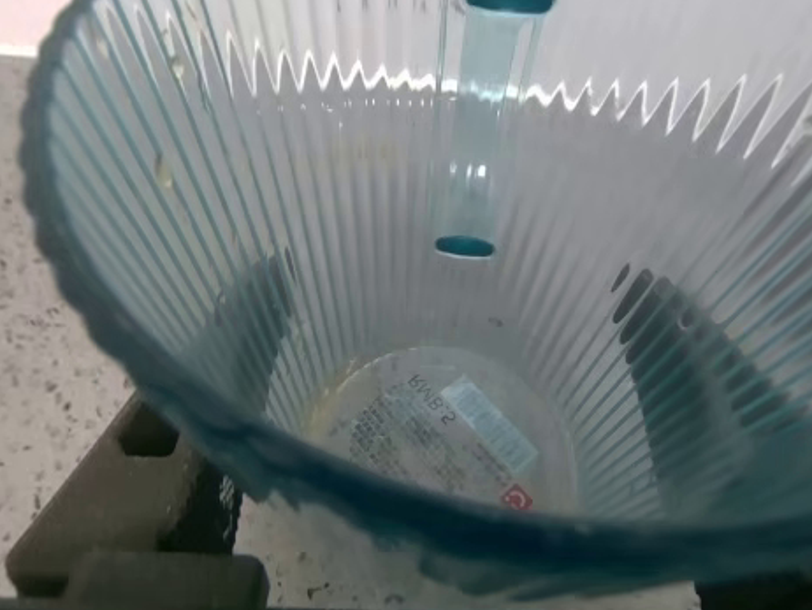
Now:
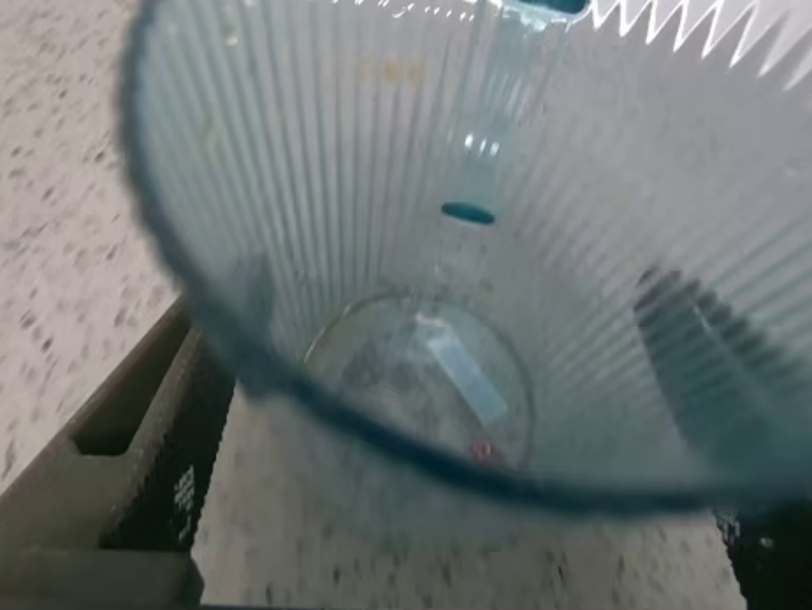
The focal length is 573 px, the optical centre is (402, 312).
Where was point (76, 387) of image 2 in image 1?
[92, 441]
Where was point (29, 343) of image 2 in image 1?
[52, 405]
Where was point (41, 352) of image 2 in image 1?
[62, 412]
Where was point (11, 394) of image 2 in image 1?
[38, 449]
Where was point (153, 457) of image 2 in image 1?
on the gripper
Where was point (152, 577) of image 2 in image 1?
on the gripper
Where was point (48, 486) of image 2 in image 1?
on the gripper
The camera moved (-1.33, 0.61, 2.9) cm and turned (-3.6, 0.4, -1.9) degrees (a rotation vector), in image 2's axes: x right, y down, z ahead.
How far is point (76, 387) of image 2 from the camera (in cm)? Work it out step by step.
Match in image 1: (92, 441)
Lens distortion: small
Corrected for the turn = (92, 441) rotated by (3.6, -0.4, 1.9) degrees = (87, 394)
Parallax in x = 87 - 76 = 11 px
Pixels from centre = 87 - 402 = -315 px
Depth = (focal length × move right - pixels from centre × move ahead) / parallax = (573 × (-1.33) - (-315) × 2.9) / 11 = (-762.09 - (-913.5)) / 11 = 151.41 / 11 = 13.8 cm
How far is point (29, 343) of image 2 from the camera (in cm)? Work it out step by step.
Match in image 1: (52, 405)
Lens distortion: small
Corrected for the turn = (52, 405) rotated by (3.6, -0.4, 1.9) degrees = (47, 357)
Parallax in x = 47 - 29 = 18 px
Pixels from centre = 47 - 402 = -355 px
Depth = (focal length × move right - pixels from centre × move ahead) / parallax = (573 × (-1.33) - (-355) × 2.9) / 18 = (-762.09 - (-1029.5)) / 18 = 267.41 / 18 = 14.9 cm
